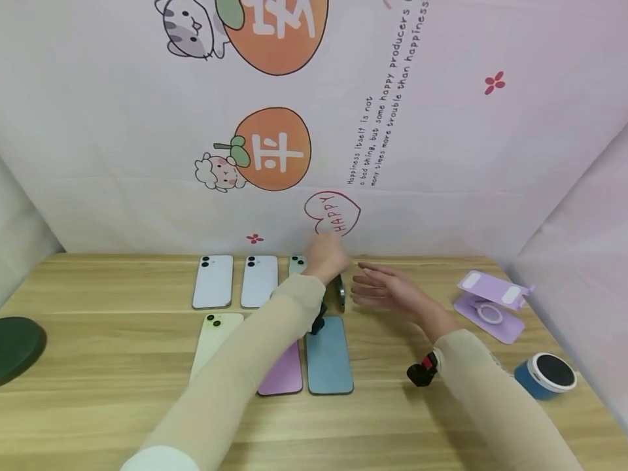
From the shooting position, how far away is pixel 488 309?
62.7cm

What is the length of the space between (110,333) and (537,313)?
808 millimetres

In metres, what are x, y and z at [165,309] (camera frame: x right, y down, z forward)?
(-0.270, 0.149, 0.563)

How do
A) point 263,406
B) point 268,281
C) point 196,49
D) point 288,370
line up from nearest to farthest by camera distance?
point 196,49 → point 263,406 → point 288,370 → point 268,281

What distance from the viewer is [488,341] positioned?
58.4 centimetres

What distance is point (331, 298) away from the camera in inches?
23.07

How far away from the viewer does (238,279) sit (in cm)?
62.9

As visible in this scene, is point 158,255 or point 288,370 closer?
point 288,370

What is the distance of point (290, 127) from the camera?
18.55 inches

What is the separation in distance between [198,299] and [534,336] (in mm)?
637

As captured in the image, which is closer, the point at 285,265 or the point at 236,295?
the point at 236,295

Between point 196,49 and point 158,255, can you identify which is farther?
point 158,255

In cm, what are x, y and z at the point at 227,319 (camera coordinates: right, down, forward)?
(-15.3, 16.6, 55.2)

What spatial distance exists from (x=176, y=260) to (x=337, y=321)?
0.364 meters

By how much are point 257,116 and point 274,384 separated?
1.464ft

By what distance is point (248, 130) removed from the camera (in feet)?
1.549

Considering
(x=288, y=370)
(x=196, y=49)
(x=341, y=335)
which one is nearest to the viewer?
(x=196, y=49)

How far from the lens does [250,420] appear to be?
0.417 meters

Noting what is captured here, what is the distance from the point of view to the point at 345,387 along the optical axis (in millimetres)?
481

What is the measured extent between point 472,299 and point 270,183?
47.4 cm

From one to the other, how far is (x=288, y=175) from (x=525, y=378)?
0.535 metres

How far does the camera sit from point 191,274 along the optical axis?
0.629m

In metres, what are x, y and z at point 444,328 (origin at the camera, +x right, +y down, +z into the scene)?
(0.190, 0.151, 0.456)
